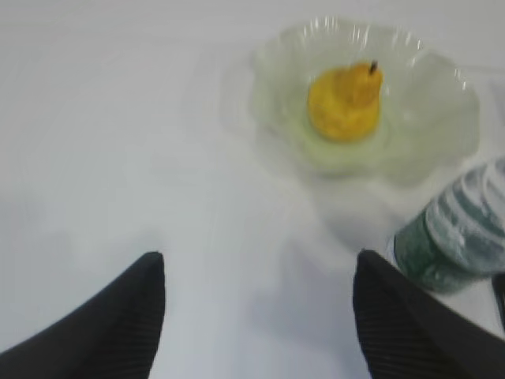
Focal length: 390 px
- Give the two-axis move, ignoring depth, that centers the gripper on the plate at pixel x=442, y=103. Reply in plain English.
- It needs 18.3 cm right and 0.1 cm up.
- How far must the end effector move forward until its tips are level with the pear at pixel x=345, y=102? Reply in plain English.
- Roughly 24.4 cm.
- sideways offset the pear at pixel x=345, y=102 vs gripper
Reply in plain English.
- Best guess: 7.8 cm right.
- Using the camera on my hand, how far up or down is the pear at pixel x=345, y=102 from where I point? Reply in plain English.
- Go 1.1 cm up.
